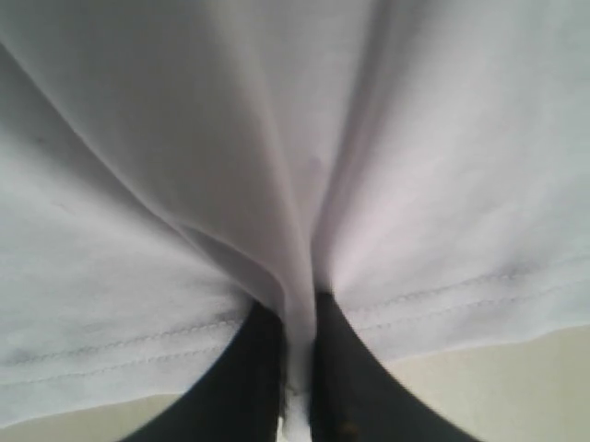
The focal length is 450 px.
The distance from the camera to the spot at 305,75 exceeds that to the spot at 395,383 by 1.0 inches.
The spot at 94,206 has a depth from the camera of 4.5 inches.
Looking through the camera, the spot at 128,216 is about 4.5 inches away.
The spot at 34,197 has a depth from the camera of 4.3 inches.
Out of the spot at 371,168 and the spot at 428,368, the one further from the camera is the spot at 428,368.
The straight-line distance between the spot at 395,383 and the spot at 128,216 is 3.0 inches.
The actual distance between the spot at 94,206 and the spot at 371,168 is close to 2.7 inches.
